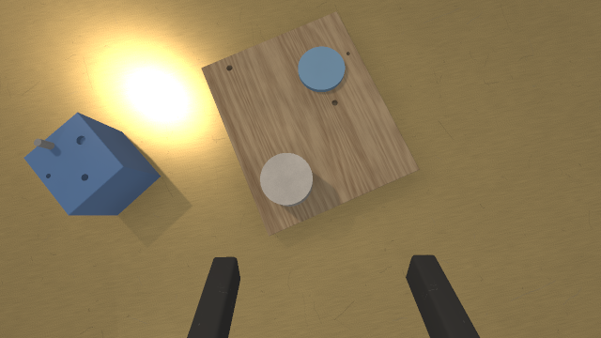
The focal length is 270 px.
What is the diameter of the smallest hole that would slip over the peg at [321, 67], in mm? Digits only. 52
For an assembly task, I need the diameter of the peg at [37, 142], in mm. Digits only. 7
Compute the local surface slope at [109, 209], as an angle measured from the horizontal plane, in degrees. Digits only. 90
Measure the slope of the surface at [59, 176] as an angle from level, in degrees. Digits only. 0
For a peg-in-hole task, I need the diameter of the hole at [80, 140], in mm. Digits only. 9
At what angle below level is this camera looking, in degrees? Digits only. 80
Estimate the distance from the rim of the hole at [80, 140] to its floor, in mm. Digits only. 4
